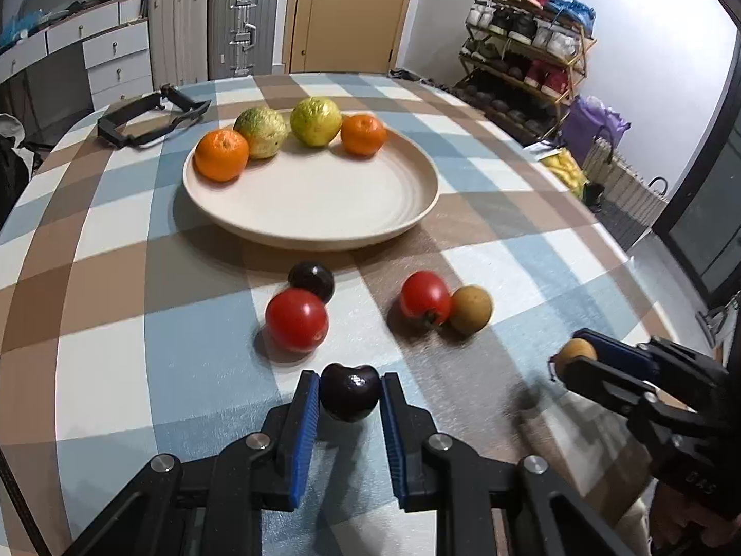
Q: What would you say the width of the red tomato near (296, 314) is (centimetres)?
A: 2.7
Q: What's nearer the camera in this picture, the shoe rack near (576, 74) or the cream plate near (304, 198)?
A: cream plate
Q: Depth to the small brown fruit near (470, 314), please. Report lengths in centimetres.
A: 16.0
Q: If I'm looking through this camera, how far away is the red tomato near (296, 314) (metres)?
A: 0.137
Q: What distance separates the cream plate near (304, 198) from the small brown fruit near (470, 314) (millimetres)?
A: 143
